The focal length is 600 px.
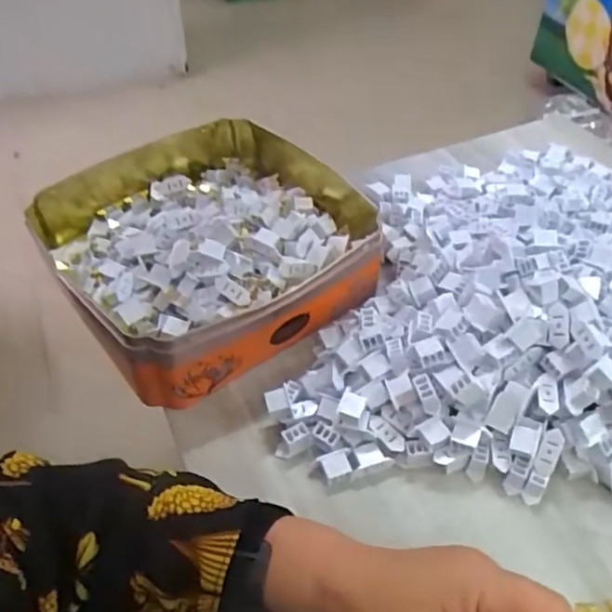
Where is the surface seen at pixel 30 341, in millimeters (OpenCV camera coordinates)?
(-668, 87, 1441)

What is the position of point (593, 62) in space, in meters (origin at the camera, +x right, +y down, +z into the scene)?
(0.998, -0.843, 2.064)

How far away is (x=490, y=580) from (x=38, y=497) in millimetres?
246

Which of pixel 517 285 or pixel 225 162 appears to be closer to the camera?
pixel 517 285

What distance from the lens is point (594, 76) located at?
6.788ft

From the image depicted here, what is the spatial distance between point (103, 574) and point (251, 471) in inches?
4.98

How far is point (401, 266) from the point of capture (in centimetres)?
55.0

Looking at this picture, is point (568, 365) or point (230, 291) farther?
point (230, 291)

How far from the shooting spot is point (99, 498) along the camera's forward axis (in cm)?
34.9

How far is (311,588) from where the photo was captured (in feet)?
1.04

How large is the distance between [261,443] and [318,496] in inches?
2.29

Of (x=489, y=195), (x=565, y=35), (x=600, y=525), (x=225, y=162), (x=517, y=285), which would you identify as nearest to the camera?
(x=600, y=525)

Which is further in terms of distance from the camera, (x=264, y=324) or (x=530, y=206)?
(x=530, y=206)

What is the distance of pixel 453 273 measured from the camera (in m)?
0.51

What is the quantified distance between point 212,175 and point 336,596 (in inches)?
18.41

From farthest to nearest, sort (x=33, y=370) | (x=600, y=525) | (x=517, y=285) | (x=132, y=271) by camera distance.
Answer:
(x=33, y=370) > (x=132, y=271) > (x=517, y=285) > (x=600, y=525)

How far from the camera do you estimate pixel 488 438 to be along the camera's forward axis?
1.404ft

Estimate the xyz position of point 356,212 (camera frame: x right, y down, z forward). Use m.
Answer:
(0.050, -0.093, 0.591)

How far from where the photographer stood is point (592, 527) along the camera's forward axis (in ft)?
1.34

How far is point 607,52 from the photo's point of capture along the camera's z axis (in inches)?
78.58

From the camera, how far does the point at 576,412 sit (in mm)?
416

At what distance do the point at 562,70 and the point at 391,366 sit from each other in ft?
6.98

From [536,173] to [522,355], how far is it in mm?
281
